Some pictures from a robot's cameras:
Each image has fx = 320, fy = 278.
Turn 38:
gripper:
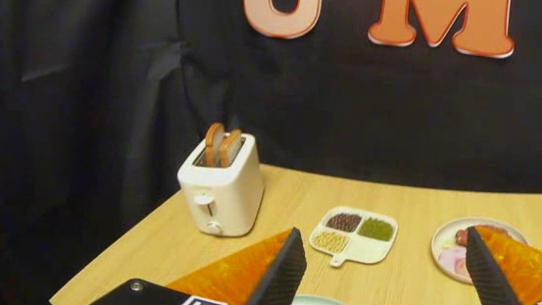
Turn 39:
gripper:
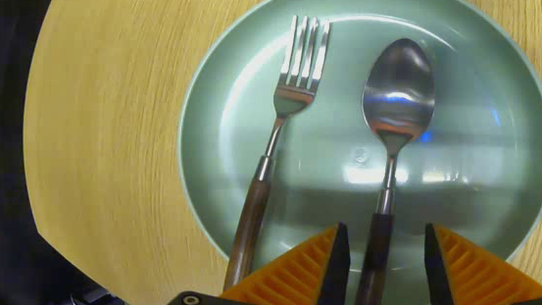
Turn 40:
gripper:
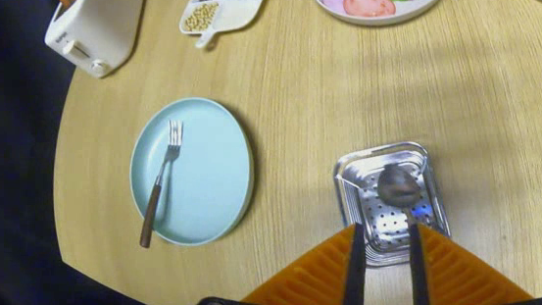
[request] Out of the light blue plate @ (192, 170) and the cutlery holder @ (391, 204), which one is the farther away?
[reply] The light blue plate
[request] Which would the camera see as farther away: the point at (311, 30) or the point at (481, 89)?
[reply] The point at (311, 30)
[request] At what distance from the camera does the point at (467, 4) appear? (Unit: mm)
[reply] 313 millimeters
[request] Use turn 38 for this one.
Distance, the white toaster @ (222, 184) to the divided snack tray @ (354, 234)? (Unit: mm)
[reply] 288 millimeters
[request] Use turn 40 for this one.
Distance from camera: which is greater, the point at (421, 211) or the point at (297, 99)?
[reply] The point at (297, 99)
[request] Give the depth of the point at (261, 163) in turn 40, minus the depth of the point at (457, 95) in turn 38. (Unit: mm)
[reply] -284 millimeters
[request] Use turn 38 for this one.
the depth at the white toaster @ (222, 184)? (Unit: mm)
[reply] 593 millimeters
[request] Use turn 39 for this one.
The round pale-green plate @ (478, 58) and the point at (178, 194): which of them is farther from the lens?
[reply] The point at (178, 194)
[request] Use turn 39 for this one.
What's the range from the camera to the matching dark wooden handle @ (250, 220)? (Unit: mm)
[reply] 174 millimeters
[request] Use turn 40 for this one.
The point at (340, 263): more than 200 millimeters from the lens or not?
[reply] No
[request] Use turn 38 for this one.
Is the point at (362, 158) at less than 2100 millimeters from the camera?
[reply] Yes
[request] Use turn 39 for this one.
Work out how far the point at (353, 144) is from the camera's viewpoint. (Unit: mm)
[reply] 177 millimeters
